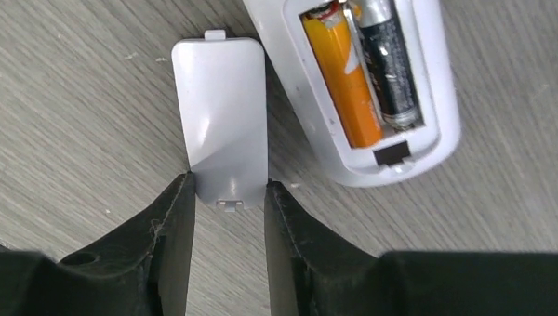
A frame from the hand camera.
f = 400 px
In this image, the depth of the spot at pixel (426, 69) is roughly 10.8 centimeters.
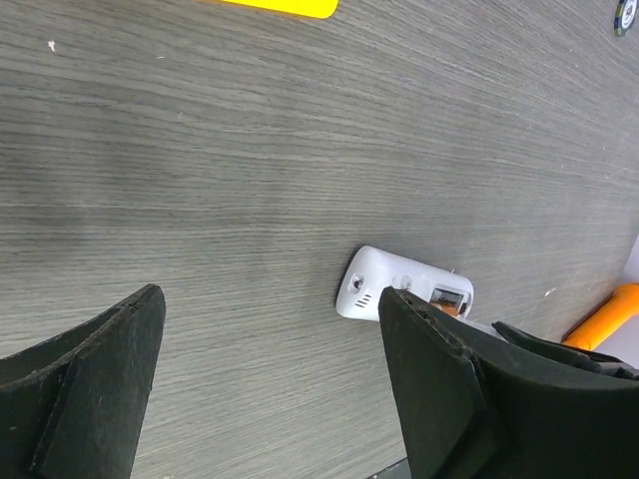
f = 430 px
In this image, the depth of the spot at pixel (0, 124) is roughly 13.0 centimeters.
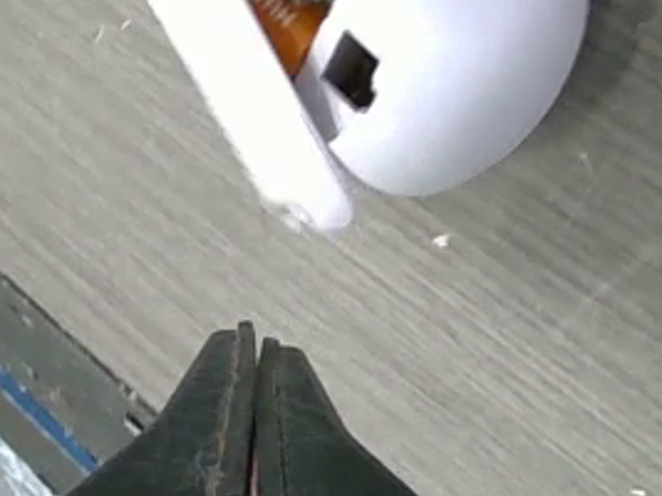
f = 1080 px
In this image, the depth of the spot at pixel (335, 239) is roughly 18.4 centimeters.
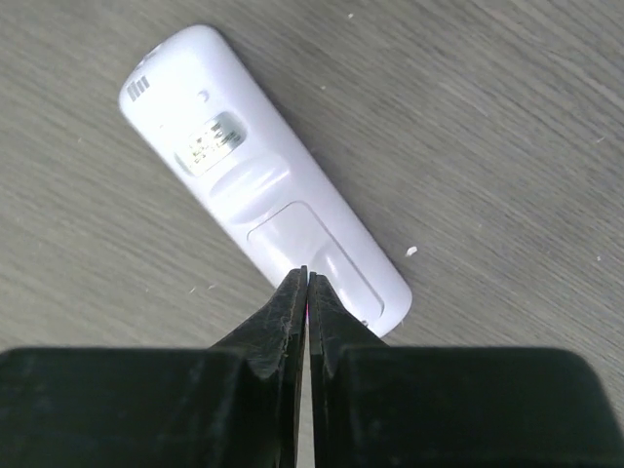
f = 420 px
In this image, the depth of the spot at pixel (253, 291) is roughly 19.5 centimeters.
